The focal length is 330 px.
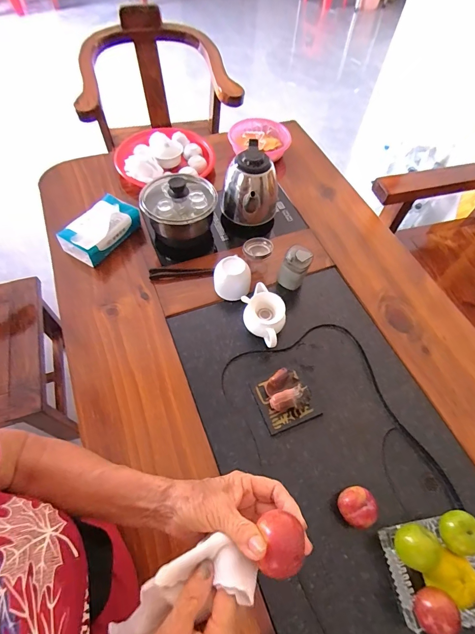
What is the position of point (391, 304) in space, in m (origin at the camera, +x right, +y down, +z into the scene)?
(0.332, -0.026, 0.706)

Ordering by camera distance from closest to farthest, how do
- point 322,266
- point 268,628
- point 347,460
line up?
point 268,628 → point 347,460 → point 322,266

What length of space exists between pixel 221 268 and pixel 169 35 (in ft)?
4.337

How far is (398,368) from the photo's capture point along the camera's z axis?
0.630 metres

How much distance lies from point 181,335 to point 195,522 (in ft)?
1.265

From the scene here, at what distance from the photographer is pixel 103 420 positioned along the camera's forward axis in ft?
1.831

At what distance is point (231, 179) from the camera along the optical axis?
0.761 meters

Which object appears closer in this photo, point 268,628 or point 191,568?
point 191,568

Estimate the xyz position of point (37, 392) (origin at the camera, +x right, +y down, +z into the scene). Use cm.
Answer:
(-55.5, 21.1, 91.7)

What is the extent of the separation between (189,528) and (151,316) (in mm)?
435

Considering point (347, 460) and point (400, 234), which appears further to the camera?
point (400, 234)

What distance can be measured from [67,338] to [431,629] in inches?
27.39

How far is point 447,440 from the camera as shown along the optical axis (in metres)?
0.566

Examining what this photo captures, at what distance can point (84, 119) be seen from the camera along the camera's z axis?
1274mm

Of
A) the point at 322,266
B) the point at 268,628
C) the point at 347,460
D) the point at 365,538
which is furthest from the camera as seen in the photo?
the point at 322,266

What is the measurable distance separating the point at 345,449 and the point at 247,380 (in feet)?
0.673

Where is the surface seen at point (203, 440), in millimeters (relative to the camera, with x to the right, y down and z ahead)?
(-56, 206, 545)

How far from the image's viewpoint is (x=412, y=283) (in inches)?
29.00

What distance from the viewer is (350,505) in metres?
0.474

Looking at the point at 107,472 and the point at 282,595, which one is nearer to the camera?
the point at 107,472

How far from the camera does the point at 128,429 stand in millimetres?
550

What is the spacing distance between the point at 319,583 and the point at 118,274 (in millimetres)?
664

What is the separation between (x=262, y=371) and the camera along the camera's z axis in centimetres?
61.5
